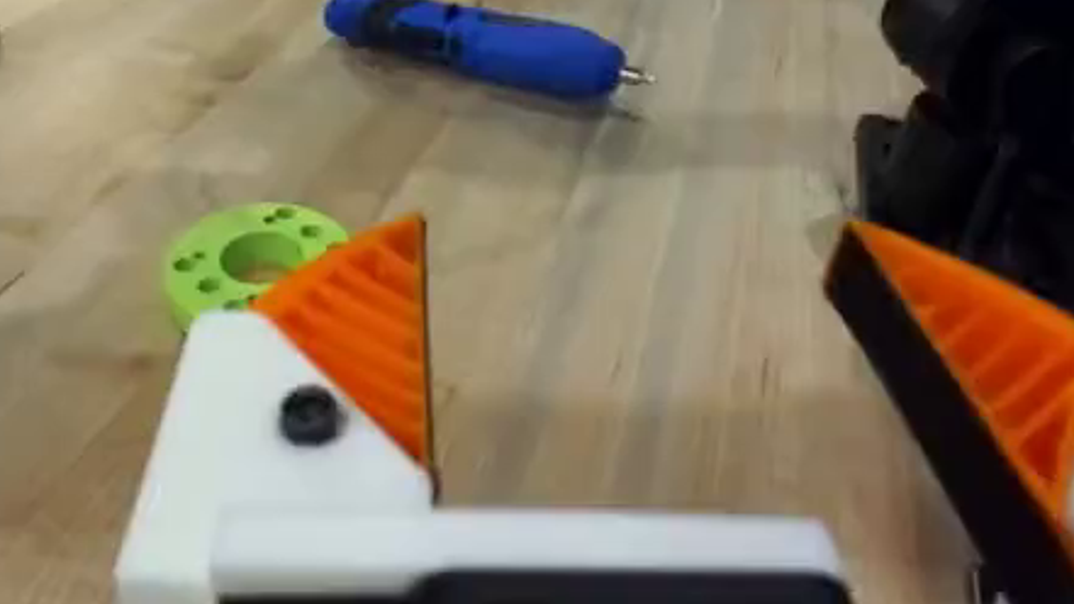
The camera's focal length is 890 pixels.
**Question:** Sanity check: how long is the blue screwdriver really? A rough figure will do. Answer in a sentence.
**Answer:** That's around 9 inches.

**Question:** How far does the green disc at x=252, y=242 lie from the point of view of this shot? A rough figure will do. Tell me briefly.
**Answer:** Roughly 16 inches from the viewpoint.

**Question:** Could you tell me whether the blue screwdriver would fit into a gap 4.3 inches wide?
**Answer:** Yes.

